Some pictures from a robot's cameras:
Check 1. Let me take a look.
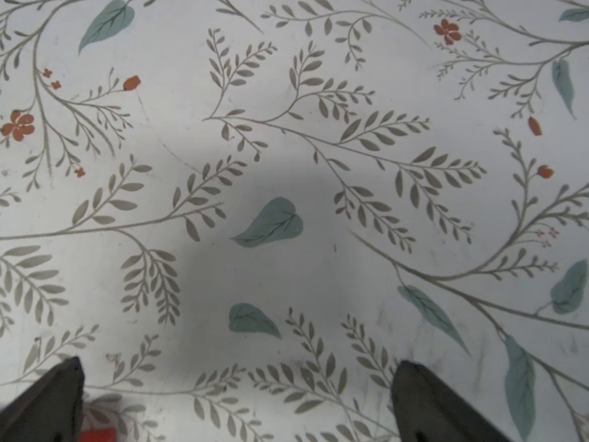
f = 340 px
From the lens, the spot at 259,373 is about 0.14 m away.
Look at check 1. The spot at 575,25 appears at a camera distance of 0.22 m.
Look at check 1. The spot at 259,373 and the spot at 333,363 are 0.03 m apart.
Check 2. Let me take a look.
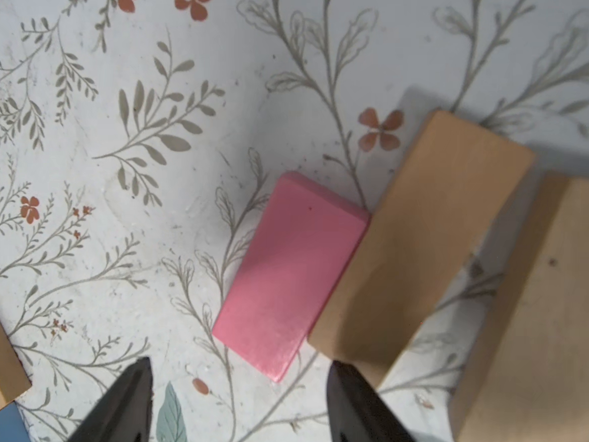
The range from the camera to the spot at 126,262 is 0.14 m.
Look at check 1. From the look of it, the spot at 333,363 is 0.15 m from the camera.
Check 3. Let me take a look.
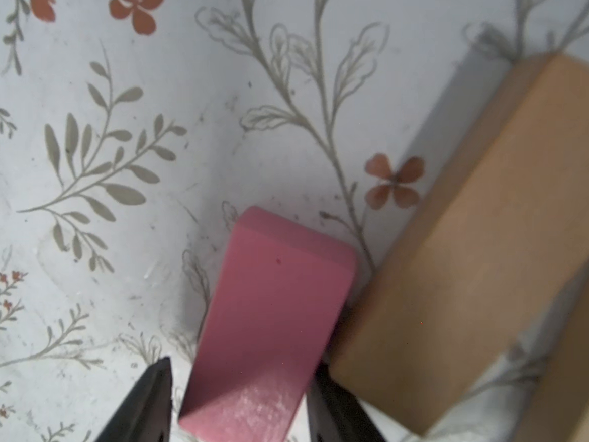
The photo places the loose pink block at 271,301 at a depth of 0.08 m.
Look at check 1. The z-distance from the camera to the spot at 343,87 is 0.17 m.
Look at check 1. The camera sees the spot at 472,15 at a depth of 0.20 m.
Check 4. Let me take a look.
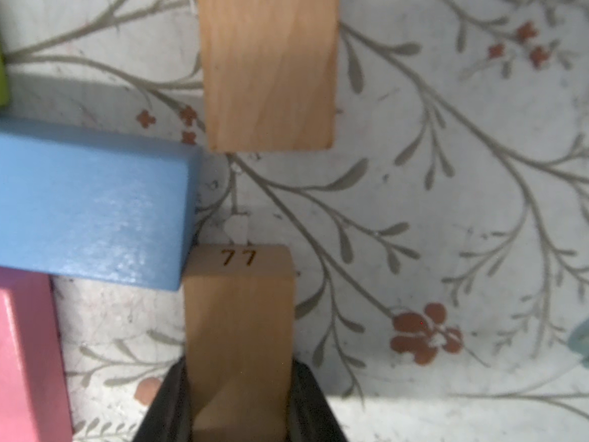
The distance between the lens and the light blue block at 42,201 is 0.06 m.
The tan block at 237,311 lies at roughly 0.08 m from the camera.
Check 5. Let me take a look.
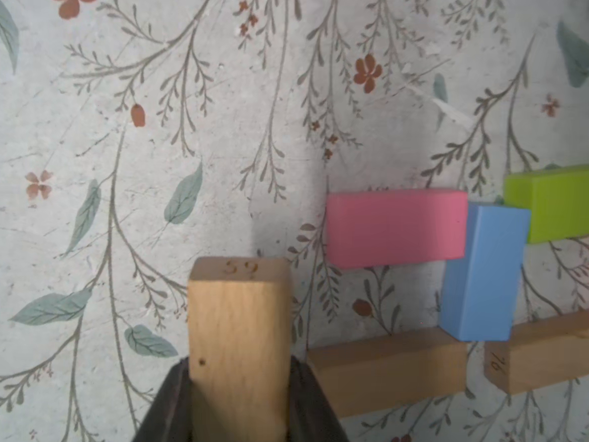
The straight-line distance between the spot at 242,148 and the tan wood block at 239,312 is 0.08 m.
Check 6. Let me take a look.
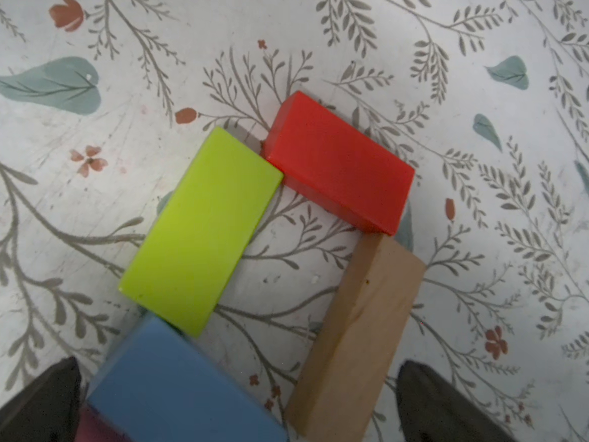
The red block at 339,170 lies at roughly 0.13 m from the camera.
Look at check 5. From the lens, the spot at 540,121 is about 0.19 m away.
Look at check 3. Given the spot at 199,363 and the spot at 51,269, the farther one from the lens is the spot at 51,269.
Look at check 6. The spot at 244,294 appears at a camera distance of 0.13 m.
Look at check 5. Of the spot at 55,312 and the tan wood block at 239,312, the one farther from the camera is the spot at 55,312.
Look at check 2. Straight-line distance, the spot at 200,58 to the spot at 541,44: 0.10 m.
